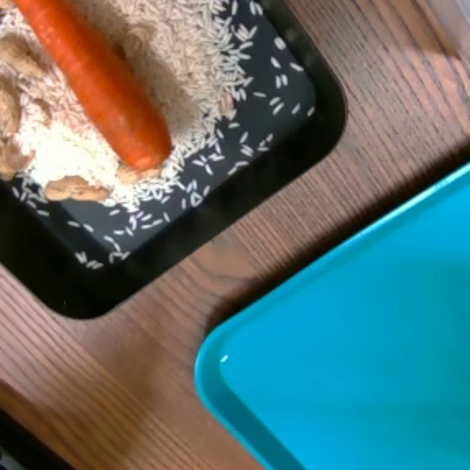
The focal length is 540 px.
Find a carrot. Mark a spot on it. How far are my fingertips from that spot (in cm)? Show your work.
Where the fingertips would meet: at (242, 443), depth ≈ 9.5 cm
Carrot: at (124, 114), depth ≈ 24.1 cm
Forward = object depth − fingertip depth = 24.1 − 9.5 = 14.6 cm
Right of the fingertips ≈ -5.5 cm
Down from the fingertips ≈ -9.7 cm
Straight-line distance = √(forward² + right² + down²) = √(14.6² + (-5.5)² + (-9.7)²) = 18.4 cm
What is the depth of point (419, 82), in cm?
26.8
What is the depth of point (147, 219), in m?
0.30
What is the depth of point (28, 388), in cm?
35.9
